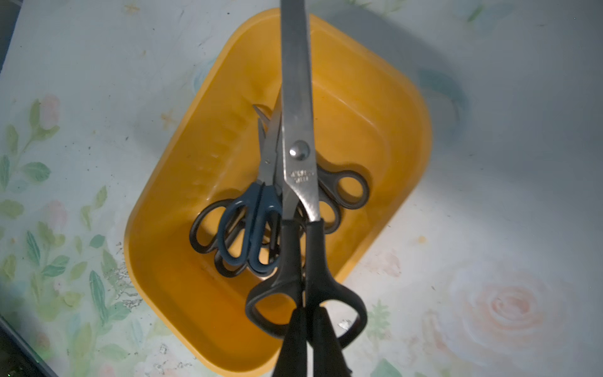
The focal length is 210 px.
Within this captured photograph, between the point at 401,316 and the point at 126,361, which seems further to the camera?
the point at 126,361

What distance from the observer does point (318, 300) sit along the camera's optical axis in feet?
0.274

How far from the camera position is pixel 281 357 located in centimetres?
6.6

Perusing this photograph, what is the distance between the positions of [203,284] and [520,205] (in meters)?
0.307

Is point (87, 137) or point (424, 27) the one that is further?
point (87, 137)

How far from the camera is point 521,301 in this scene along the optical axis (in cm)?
18.0

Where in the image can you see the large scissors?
(299,151)

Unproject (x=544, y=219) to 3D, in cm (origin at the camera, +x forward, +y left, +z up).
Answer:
(17.6, -20.3, -2.0)

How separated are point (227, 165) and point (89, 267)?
0.238 meters

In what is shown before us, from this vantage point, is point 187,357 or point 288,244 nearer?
point 288,244

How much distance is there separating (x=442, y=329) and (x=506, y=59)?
22.9cm

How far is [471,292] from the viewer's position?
188 mm

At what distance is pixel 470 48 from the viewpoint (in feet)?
0.614

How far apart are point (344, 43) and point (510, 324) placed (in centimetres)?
25.4

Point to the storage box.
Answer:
[421,131]

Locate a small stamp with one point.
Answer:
[301, 174]

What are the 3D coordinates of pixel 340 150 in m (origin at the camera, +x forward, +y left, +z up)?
(0.207, -0.037, 0.039)

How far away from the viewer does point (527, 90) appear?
179 millimetres

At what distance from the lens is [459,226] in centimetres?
18.9

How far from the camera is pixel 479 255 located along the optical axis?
18.6 centimetres
